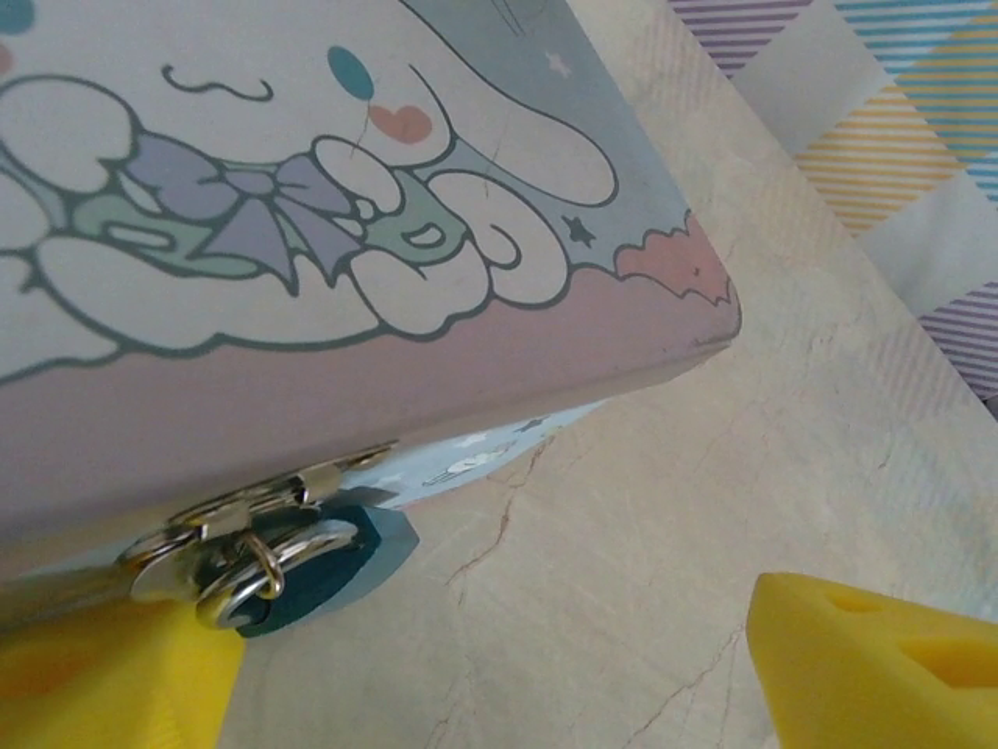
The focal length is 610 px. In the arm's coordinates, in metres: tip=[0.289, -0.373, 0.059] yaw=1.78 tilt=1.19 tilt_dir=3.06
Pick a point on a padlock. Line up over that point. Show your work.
Padlock: at (362, 550)
Going straight down, the gripper lands at: (379, 657)
Gap right in the image ≈ -0.024 m
Gap up in the image ≈ 0.004 m
Image right, in the arm's axes = (cos(yaw), sin(yaw)) = (cos(1.78), sin(1.78)) = (-0.208, 0.978)
Image up, in the arm's axes = (-sin(yaw), cos(yaw)) = (-0.978, -0.208)
Move = gap right × image right + gap up × image up = -0.024 × (-0.208, 0.978) + 0.004 × (-0.978, -0.208) = (0.001, -0.024) m
Target = tip + move = (0.289, -0.373) + (0.001, -0.024) = (0.290, -0.397) m
Distance to move = √(0.001² + (-0.024)²) = 0.024 m
Lined up before the move (within 0.02 m)? 0.024 ≥ 0.02, so no
